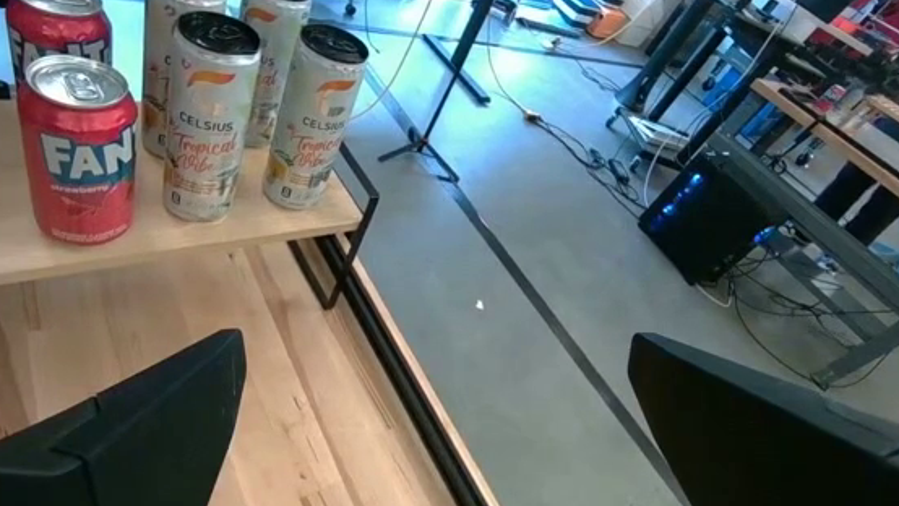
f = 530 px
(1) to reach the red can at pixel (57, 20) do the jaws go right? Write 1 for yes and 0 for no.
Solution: 0
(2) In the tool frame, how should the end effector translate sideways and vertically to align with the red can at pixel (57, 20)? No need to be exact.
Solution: left by 10 inches / up by 3 inches
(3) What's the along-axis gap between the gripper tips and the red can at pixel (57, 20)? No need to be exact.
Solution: 12 inches
